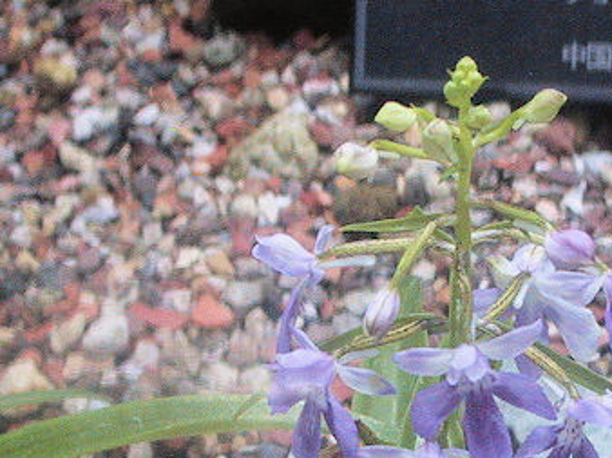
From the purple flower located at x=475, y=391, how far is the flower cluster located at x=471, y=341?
16 millimeters
